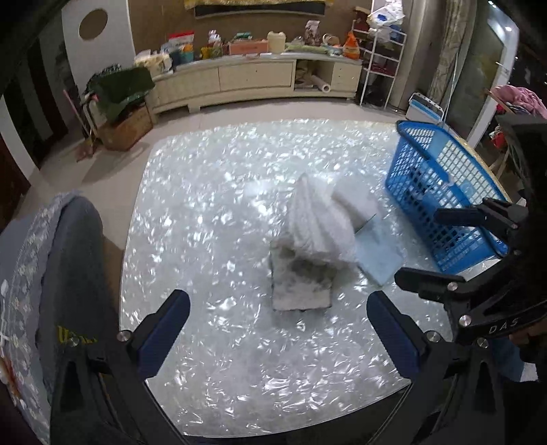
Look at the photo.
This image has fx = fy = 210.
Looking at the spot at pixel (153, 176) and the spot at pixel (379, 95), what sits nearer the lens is the spot at pixel (153, 176).
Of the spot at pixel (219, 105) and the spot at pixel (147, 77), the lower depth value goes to the spot at pixel (147, 77).
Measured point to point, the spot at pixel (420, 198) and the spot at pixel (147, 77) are 55.4in apart.
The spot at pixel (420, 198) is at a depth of 10.7in.
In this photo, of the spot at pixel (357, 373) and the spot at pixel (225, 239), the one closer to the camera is the spot at pixel (357, 373).
